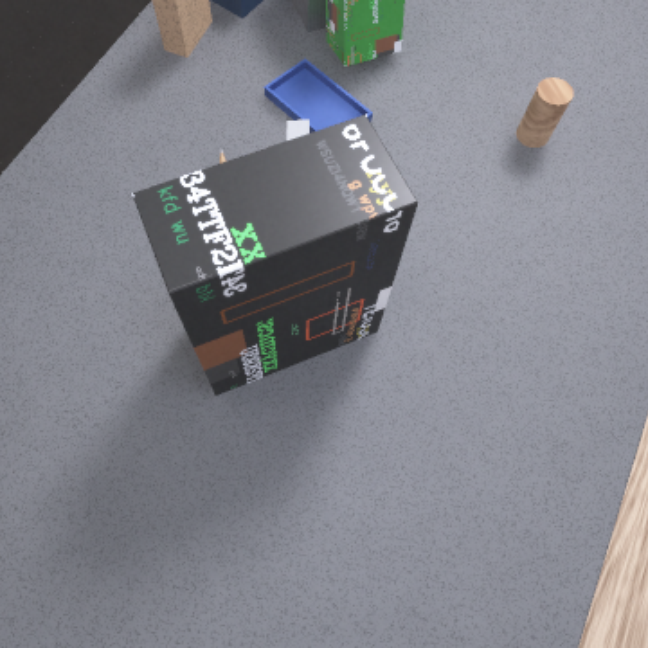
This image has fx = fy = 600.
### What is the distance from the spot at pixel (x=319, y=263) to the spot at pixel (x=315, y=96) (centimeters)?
29 cm

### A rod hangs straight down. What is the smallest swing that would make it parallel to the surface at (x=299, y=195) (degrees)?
90 deg

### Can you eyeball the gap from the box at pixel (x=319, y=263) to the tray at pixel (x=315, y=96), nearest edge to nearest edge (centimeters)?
12 cm

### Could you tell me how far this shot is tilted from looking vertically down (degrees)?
23 deg

